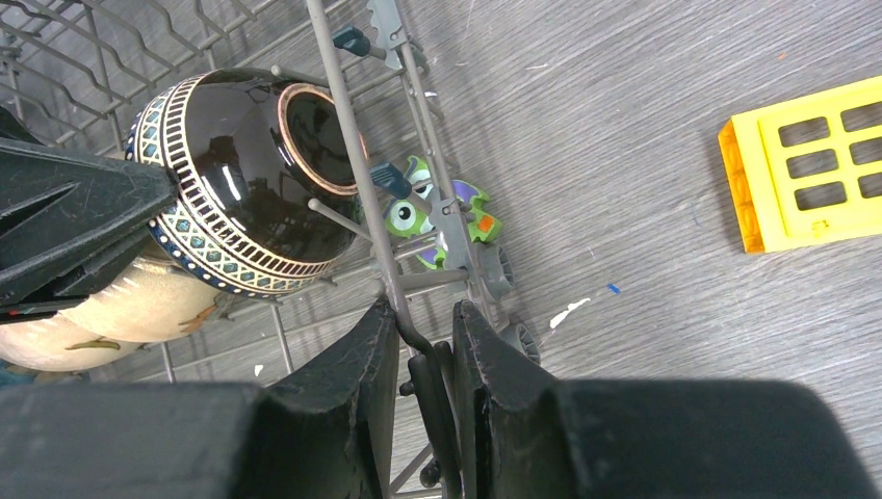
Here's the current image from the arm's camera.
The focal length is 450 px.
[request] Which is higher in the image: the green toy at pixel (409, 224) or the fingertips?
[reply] The green toy at pixel (409, 224)
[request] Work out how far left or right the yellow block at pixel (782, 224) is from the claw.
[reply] 15.4 cm right
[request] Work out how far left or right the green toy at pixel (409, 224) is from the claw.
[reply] 1.3 cm left
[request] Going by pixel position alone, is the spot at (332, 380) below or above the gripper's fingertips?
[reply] Below
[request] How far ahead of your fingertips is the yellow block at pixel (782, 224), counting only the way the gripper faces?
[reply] ~5.2 cm
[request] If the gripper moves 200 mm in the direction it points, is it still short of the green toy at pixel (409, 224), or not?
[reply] Nope
